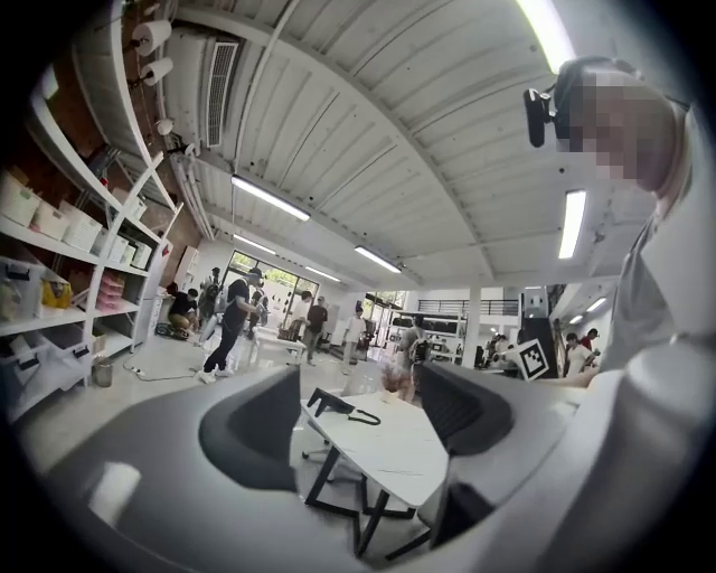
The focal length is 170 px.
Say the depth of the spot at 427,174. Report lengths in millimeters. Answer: 1403 millimeters
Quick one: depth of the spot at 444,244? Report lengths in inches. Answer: 110.5 inches
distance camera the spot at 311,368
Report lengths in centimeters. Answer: 354.4 centimeters
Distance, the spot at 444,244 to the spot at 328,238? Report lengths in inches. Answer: 95.3 inches
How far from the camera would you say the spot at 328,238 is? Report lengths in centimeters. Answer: 367.9 centimeters
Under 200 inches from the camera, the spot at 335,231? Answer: yes
